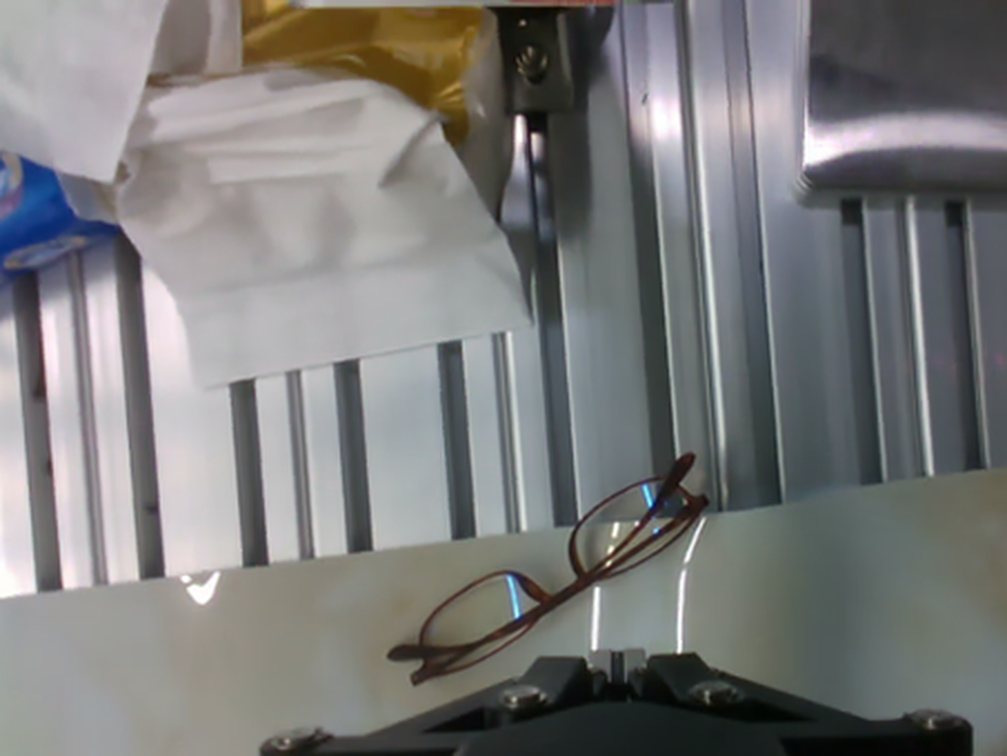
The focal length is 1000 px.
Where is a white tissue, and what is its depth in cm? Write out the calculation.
Position in the image: (314, 234)
Endpoints: (137, 246), (471, 182)
Span in the image = √((471 - 137)² + (246 - 182)²) = 340 px
Actual span ≈ 12.4 cm
Depth = focal length × actual span / span in the image = 1000 × 12.4 / 340 = 36.5 cm
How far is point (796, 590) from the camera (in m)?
0.39
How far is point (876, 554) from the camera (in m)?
0.39
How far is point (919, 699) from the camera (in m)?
0.39
